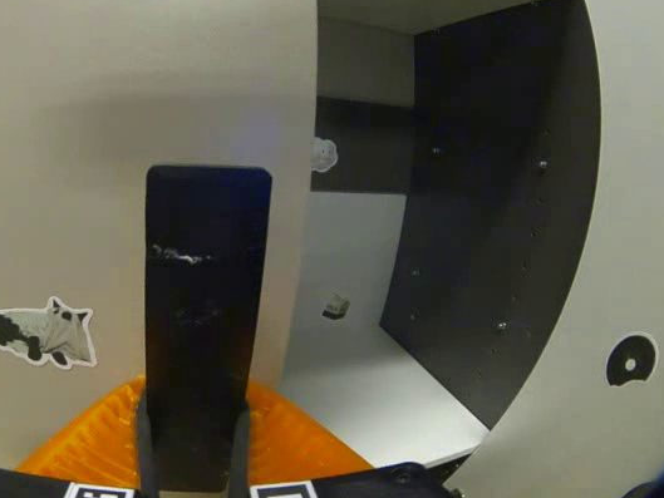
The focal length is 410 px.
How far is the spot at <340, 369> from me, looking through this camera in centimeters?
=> 47.3 cm
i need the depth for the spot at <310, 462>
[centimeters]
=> 9.0 cm
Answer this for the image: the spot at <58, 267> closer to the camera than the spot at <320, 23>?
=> yes
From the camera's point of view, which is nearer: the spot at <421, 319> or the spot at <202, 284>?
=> the spot at <202, 284>
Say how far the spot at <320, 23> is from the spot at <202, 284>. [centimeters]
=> 43.8 cm
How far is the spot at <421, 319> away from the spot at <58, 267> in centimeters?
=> 44.7 cm
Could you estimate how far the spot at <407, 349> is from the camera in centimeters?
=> 52.5 cm
